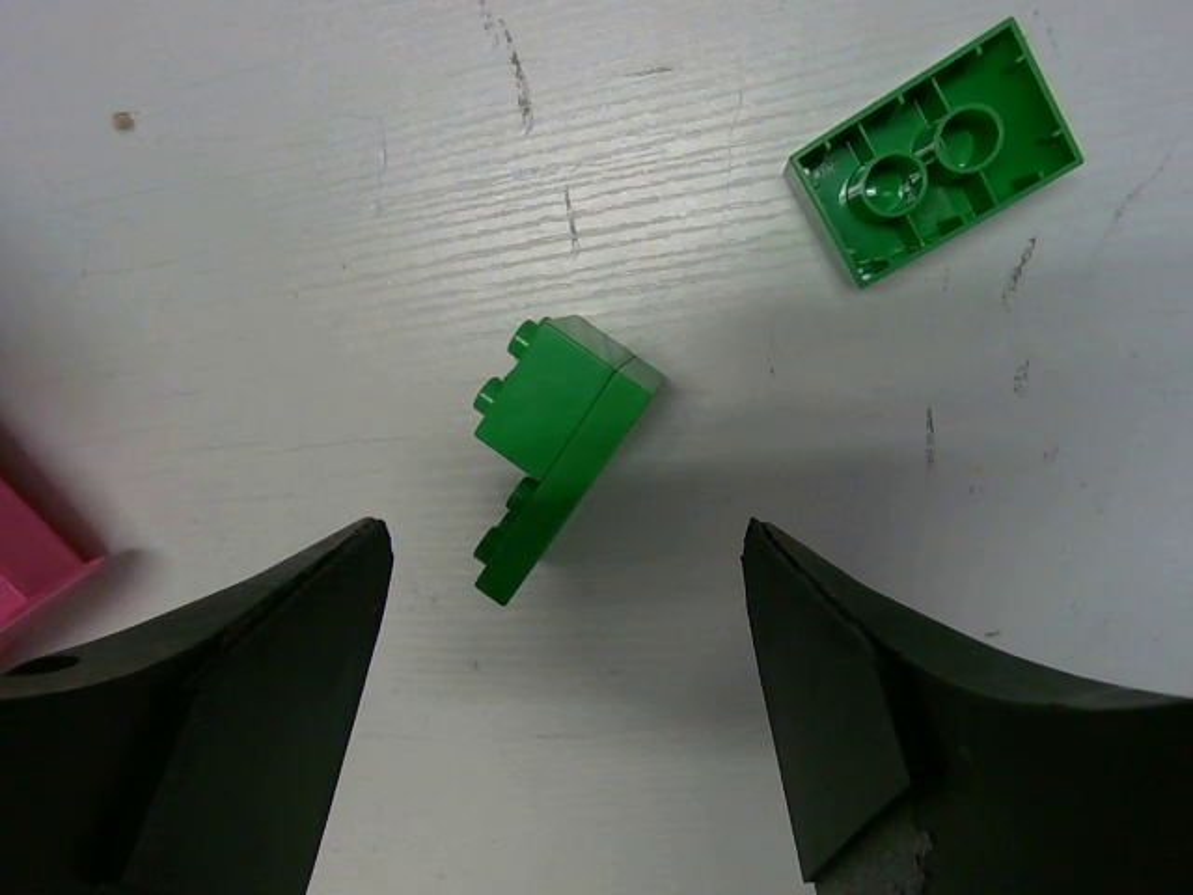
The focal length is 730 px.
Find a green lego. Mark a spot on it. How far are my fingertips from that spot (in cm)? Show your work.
Where the fingertips would meet: at (566, 540), depth ≈ 14.9 cm
Green lego: at (972, 135), depth ≈ 15.1 cm
Forward = object depth − fingertip depth = 15.1 − 14.9 = 0.2 cm
Right of the fingertips ≈ 8.5 cm
Down from the fingertips ≈ -8.4 cm
Distance = √(forward² + right² + down²) = √(0.2² + 8.5² + (-8.4)²) = 12.0 cm
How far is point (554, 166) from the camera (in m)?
0.181
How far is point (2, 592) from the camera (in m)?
0.194
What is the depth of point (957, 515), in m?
0.184
